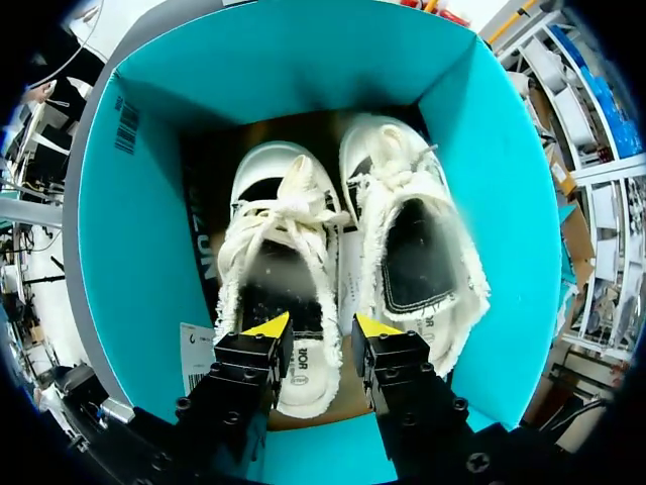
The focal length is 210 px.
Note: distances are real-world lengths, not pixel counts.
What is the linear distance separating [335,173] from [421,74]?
0.142 m

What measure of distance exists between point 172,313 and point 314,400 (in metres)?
0.155

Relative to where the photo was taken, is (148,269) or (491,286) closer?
(148,269)

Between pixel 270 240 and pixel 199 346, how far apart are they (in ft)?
0.339

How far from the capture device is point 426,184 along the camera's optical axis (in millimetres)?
123

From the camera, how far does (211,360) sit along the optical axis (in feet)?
0.455

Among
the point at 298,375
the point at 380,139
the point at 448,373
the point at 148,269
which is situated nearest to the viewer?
the point at 148,269

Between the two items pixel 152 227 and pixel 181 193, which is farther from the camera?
pixel 181 193

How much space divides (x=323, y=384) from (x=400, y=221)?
0.163 metres

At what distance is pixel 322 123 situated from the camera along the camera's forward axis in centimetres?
20.8

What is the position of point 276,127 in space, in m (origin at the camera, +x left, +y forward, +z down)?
(0.052, 0.203, -0.121)

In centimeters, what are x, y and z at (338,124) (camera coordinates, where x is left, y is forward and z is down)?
(-1.6, 21.0, -12.7)

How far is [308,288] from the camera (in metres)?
0.136

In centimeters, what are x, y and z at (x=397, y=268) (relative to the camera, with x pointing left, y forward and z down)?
(-4.9, 13.6, 1.9)

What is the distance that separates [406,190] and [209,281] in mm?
182

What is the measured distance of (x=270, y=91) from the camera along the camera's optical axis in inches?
6.07

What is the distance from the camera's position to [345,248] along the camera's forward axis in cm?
21.6

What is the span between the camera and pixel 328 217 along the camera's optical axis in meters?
0.136

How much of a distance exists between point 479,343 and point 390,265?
0.494 feet

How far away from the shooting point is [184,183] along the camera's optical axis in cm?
16.2

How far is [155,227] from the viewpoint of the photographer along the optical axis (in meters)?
0.116

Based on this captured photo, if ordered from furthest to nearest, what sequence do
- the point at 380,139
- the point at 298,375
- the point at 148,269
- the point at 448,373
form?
the point at 448,373
the point at 298,375
the point at 380,139
the point at 148,269

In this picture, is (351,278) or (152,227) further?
(351,278)
